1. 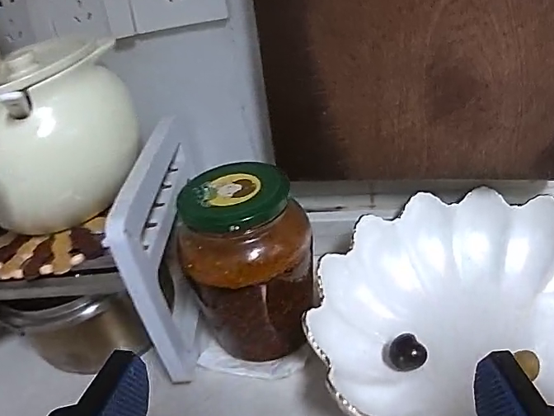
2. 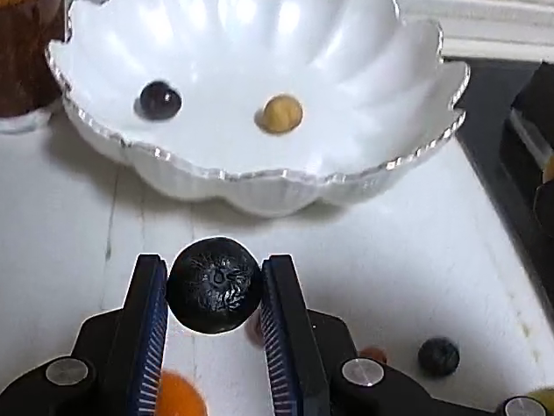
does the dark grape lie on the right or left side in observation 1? right
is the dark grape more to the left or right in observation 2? left
